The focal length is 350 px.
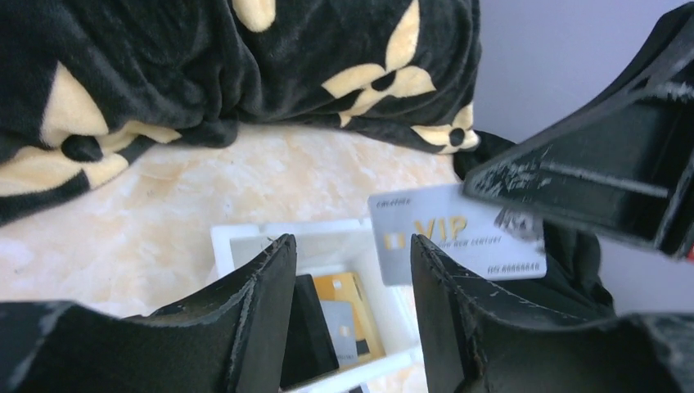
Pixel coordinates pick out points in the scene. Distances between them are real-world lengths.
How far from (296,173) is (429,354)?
320 mm

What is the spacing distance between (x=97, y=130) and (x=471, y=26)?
426 mm

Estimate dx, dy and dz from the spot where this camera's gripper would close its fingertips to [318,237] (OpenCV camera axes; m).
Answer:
(-0.027, 0.013, 0.133)

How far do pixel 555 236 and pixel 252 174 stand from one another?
1.356 ft

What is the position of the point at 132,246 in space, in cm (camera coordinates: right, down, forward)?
(-17.3, 3.9, 27.5)

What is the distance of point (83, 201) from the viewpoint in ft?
0.902

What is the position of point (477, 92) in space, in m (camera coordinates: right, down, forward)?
(0.249, -0.208, 0.703)

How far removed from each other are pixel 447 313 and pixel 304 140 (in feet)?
1.244

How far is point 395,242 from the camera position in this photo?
196 millimetres

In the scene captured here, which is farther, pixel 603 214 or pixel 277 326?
pixel 603 214

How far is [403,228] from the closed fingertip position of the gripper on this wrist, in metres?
0.052

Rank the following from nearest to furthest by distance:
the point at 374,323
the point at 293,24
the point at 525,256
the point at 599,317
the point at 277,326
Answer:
the point at 277,326, the point at 525,256, the point at 293,24, the point at 374,323, the point at 599,317

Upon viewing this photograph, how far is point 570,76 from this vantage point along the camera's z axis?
1.922 feet

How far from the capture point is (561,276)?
43.4 centimetres

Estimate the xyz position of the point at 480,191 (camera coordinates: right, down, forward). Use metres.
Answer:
(0.063, -0.003, 0.174)

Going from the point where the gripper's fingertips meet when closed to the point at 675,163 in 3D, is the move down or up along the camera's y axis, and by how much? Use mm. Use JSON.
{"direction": "up", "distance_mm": 33}

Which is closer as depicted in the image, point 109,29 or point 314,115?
point 109,29

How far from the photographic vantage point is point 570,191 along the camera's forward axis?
0.526 feet

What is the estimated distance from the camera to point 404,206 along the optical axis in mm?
191

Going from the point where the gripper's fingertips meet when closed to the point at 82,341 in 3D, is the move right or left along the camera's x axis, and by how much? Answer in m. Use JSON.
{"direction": "left", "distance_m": 0.029}

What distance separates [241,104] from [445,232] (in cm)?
24.2

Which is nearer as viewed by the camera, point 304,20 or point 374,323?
point 304,20

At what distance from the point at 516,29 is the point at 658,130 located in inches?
22.64

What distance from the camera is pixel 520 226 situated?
0.176 m

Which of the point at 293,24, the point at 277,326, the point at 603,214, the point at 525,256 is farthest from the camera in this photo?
the point at 293,24

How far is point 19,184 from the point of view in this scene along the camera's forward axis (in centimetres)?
24.4

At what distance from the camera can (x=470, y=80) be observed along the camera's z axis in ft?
1.607
